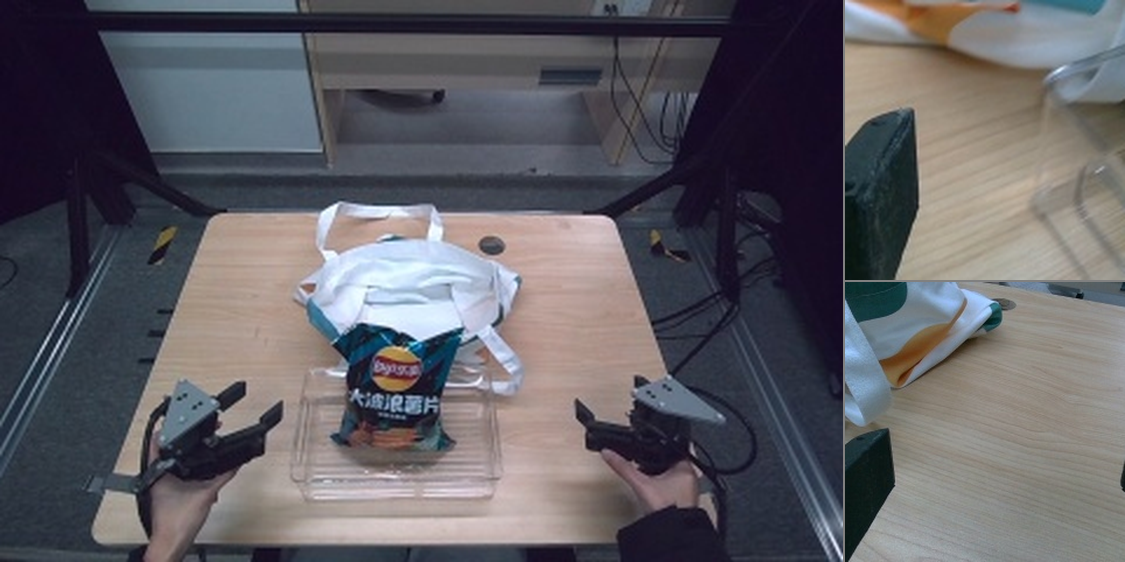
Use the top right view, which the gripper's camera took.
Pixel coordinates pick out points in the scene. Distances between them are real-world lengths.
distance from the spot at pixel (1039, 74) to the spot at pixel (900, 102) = 9.3 cm
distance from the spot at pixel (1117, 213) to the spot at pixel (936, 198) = 9.0 cm
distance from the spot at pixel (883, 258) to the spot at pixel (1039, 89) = 22.4 cm
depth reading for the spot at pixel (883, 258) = 8.0 cm
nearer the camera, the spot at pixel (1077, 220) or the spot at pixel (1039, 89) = the spot at pixel (1077, 220)
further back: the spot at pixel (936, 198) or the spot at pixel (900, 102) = the spot at pixel (900, 102)
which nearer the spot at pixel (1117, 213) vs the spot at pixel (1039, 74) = the spot at pixel (1117, 213)
